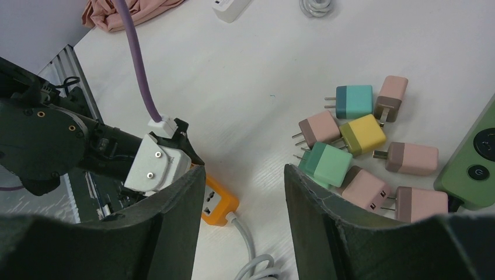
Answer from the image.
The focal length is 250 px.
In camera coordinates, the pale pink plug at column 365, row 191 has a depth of twenty-eight centimetres.
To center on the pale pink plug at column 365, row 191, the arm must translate right.
